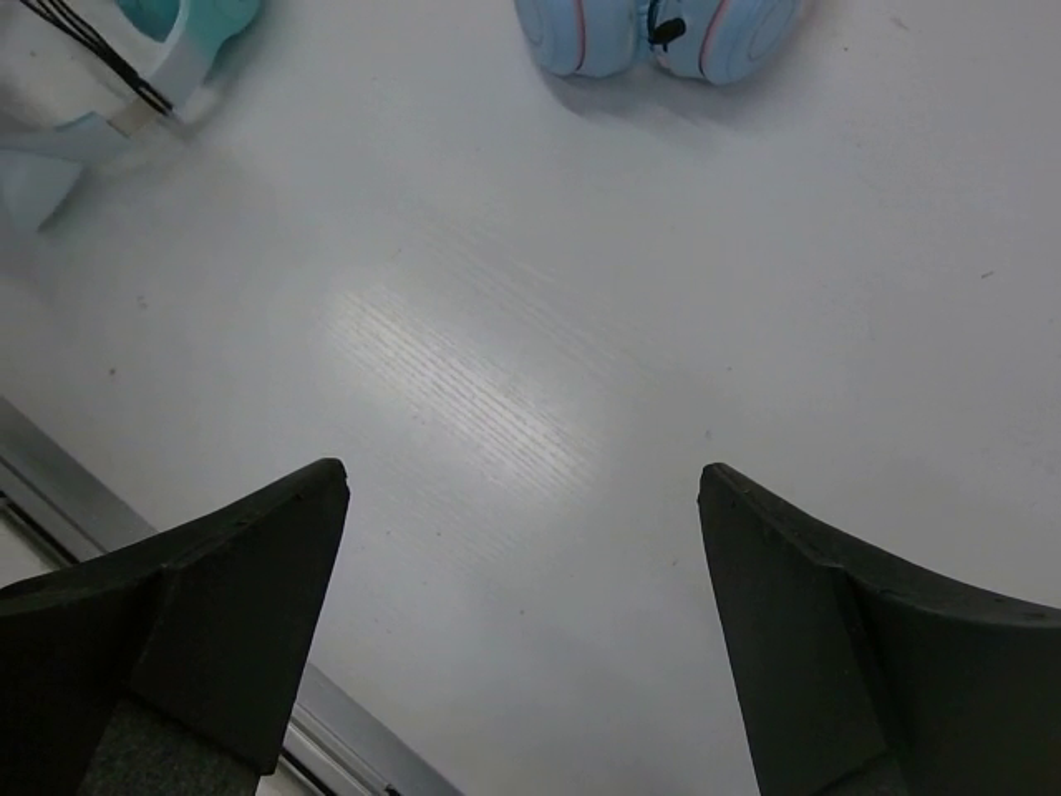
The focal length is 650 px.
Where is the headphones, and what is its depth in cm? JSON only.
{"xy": [717, 42], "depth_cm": 30.2}
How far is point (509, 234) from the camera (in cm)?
34.2
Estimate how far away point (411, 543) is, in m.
0.308
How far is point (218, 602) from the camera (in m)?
0.092
